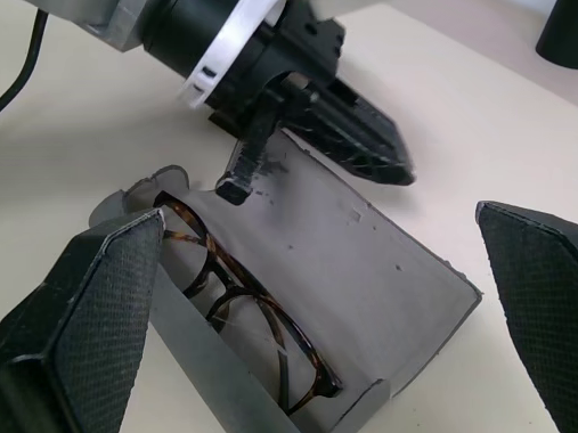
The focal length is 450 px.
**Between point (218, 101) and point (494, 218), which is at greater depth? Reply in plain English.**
Point (218, 101) is further away.

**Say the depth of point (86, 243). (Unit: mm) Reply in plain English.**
I'd say 74 millimeters.

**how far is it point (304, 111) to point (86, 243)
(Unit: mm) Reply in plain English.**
Just about 141 millimeters.

